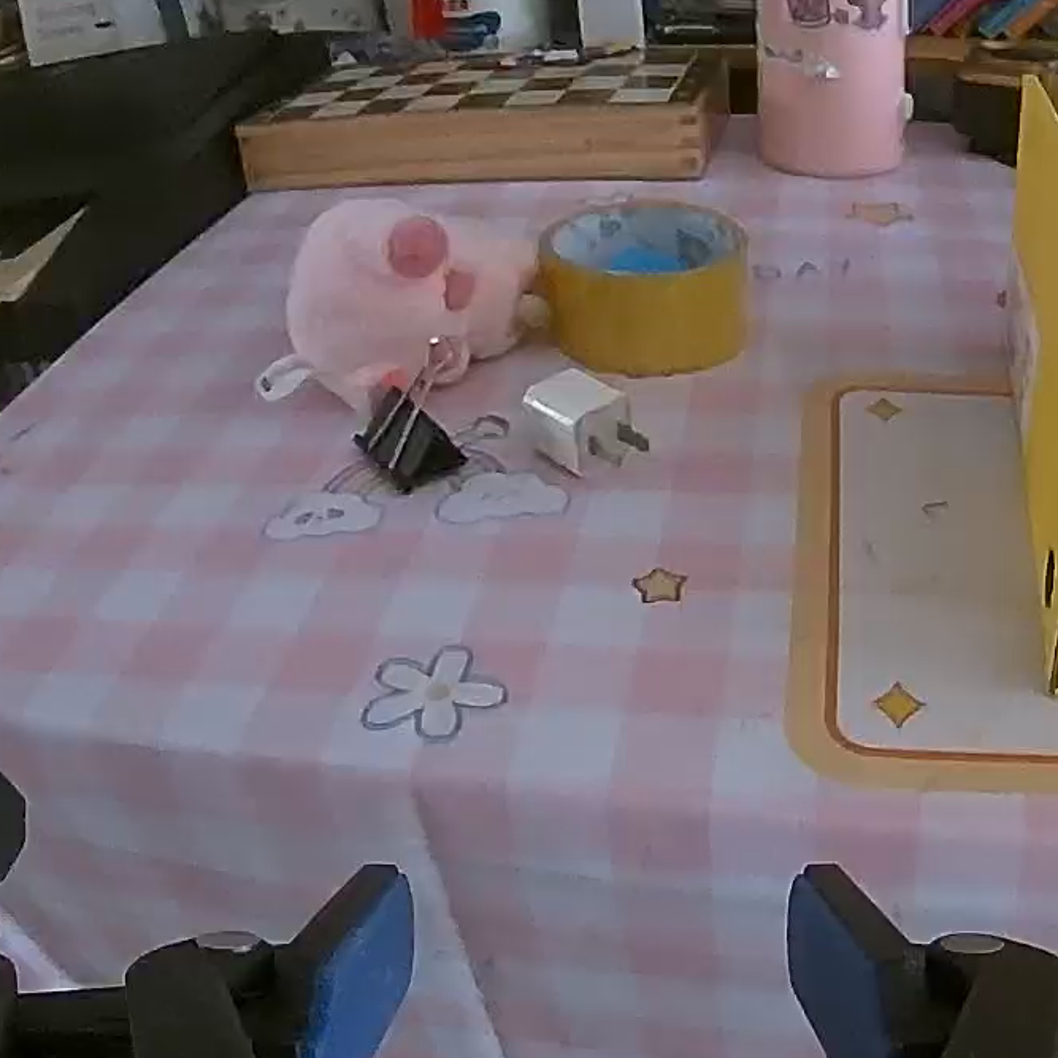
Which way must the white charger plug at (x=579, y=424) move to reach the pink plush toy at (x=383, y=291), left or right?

left

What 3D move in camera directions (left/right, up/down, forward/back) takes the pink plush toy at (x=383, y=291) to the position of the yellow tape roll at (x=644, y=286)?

right by 0.096 metres, then up by 0.006 metres, then forward by 0.021 metres

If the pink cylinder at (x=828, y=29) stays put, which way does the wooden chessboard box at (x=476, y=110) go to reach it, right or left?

right

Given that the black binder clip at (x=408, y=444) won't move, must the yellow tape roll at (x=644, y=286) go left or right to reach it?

left

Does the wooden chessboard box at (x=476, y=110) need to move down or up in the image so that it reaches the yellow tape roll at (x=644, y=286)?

down

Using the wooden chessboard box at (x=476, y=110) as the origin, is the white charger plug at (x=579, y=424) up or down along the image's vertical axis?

down

